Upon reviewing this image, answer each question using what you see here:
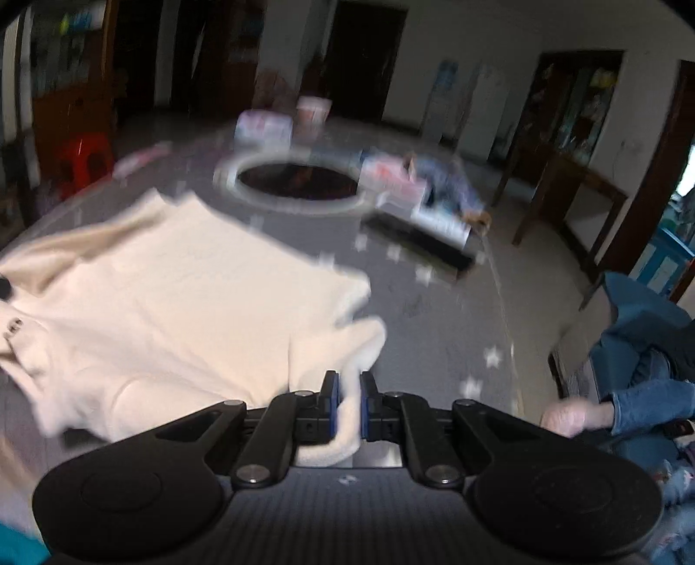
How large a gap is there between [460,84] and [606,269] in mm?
3425

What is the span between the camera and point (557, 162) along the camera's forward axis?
169.5 cm

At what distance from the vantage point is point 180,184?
475 mm

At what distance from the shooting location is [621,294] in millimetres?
868

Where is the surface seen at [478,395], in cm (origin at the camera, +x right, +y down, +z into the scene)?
(12.0, 8.7, 26.9)

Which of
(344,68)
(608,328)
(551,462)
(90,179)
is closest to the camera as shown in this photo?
(551,462)

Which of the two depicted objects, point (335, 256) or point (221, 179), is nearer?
point (335, 256)

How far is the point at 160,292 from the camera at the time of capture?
231 mm

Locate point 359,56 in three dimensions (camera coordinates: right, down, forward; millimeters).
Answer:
(175, -3560, 3709)

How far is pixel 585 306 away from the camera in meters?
1.076

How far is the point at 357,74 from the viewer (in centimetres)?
389.9

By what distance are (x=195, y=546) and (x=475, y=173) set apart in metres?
4.144

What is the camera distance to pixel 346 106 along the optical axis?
423.1 centimetres

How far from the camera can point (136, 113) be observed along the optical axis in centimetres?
336.1

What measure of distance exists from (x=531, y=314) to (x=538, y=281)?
426 mm

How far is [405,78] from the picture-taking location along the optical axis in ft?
12.642

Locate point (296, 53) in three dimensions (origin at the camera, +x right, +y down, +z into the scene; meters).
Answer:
(-0.651, -3.159, 3.189)

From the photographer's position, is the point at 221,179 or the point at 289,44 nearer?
the point at 221,179

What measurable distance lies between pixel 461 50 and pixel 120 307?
16.804 feet

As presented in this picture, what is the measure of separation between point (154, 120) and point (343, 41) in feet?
9.526

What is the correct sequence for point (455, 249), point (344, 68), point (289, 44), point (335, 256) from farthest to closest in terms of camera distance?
point (344, 68)
point (289, 44)
point (455, 249)
point (335, 256)

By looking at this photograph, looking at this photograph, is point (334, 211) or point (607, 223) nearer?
point (334, 211)

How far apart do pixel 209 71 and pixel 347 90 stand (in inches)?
82.89
